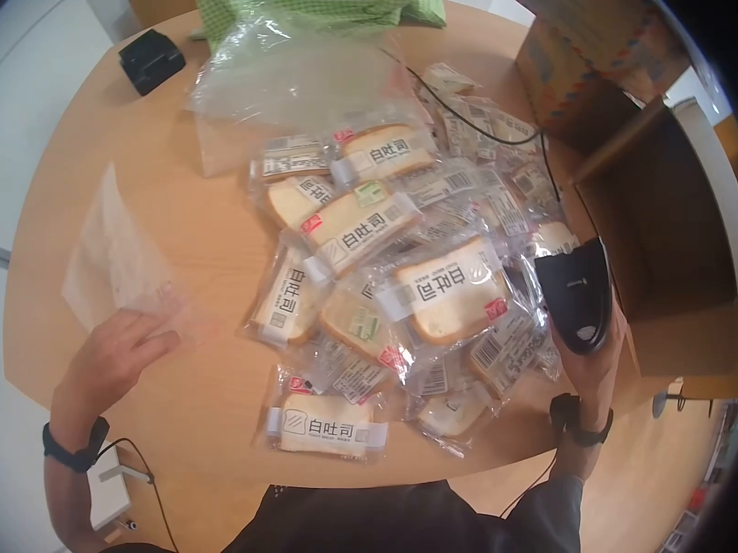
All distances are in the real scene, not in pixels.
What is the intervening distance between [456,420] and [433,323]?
0.503 ft

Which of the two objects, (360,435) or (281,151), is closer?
(360,435)

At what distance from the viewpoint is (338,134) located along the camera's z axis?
1.092ft

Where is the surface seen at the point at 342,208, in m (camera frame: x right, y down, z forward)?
(-0.029, -0.077, 0.315)

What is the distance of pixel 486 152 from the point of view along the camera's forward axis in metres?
0.360

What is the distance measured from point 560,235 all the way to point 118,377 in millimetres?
546

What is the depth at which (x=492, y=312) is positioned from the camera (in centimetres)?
25.5

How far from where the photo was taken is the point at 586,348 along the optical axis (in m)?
0.189

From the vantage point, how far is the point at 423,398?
303 mm

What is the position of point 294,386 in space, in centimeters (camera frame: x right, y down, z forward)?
(-8.2, 12.6, 29.6)

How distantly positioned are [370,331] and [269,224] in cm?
18.7

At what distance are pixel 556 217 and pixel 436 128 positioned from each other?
0.725 ft

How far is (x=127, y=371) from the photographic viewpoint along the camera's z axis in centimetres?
18.3

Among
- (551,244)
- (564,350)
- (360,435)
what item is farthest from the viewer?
(551,244)

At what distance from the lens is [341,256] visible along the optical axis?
0.298 metres

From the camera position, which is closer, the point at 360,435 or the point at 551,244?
the point at 360,435

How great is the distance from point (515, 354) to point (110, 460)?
177.5 centimetres

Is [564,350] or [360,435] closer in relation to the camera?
[564,350]

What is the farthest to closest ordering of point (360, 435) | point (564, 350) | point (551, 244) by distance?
1. point (551, 244)
2. point (360, 435)
3. point (564, 350)

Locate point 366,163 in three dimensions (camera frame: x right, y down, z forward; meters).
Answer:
(0.000, -0.140, 0.331)

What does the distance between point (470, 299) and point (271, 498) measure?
456 millimetres

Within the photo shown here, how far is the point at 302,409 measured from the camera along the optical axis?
288 mm

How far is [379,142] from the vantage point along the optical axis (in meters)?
0.333
